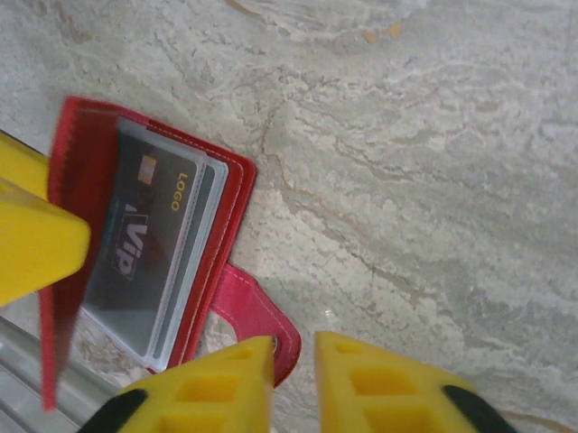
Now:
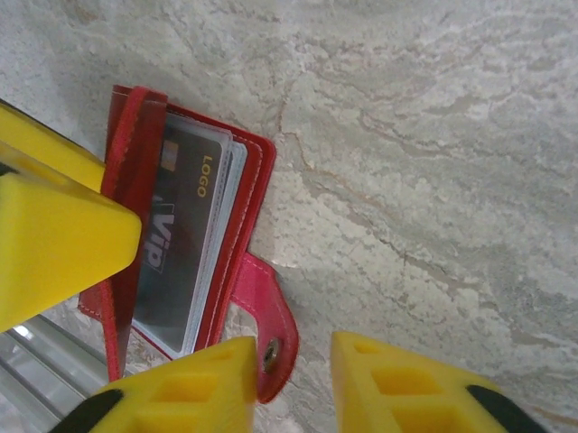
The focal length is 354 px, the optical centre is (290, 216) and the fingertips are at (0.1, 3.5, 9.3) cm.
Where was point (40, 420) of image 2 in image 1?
out of view
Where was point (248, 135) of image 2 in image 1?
[231, 155]
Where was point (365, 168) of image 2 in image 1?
[339, 188]
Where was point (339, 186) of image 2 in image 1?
[315, 204]
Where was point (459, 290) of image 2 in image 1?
[420, 299]
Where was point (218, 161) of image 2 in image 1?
[192, 179]
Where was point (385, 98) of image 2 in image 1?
[357, 128]
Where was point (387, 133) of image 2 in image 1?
[359, 158]
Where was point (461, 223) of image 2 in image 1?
[422, 239]
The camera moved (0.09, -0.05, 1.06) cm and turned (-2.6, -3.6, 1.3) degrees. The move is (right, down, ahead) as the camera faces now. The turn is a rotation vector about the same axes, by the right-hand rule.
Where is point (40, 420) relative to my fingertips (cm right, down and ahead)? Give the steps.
Match in image 1: out of view, so can't triangulate
Depth by eye ≈ 22.5 cm
Right of the camera ≈ -16.1 cm
Down from the camera ≈ 13.1 cm
From the fingertips = (right, down, depth) − fingertips = (-16.1, 13.1, 22.5) − (0.1, 3.5, 9.3) = (-16.2, 9.6, 13.2) cm
Would the fingertips close on that exact spot? no
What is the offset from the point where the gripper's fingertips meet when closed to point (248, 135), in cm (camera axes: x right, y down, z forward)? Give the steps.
Match in image 1: (231, 155)
Lens distortion: small
Without the rotation = (231, 155) rotated by (2.6, 3.6, -1.3) degrees = (252, 140)
Disparity in y = 140 − 135 = 5 px, too small to triangulate
Depth by eye ≈ 12.4 cm
Right of the camera = (x − centre x) × depth / focal length = (248 − 290) × 12.4 / 354 = -1.5 cm
Down from the camera = (y − centre y) × depth / focal length = (135 − 216) × 12.4 / 354 = -2.8 cm
From the fingertips = (right, down, depth) − fingertips = (-1.5, -2.8, 12.4) − (0.1, 3.5, 9.3) = (-1.6, -6.3, 3.1) cm
Would the fingertips close on that exact spot? no
